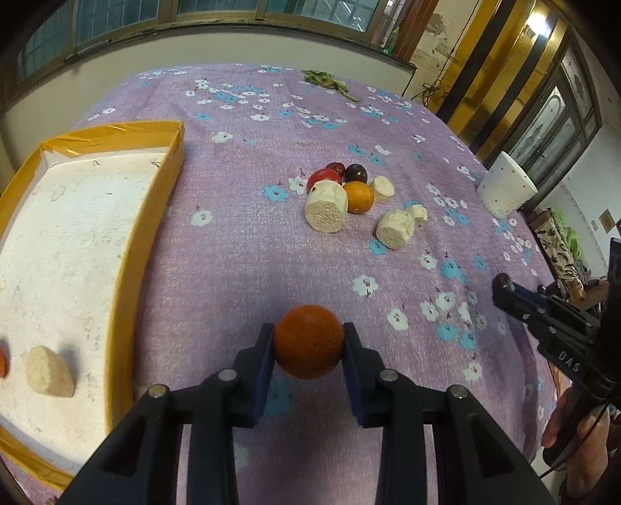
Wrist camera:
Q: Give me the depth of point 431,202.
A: Approx. 0.278 m
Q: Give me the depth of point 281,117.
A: Approx. 0.295 m
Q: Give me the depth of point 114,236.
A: Approx. 0.147 m
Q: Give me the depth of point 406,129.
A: Approx. 0.405 m
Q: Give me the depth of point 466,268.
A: Approx. 0.232 m
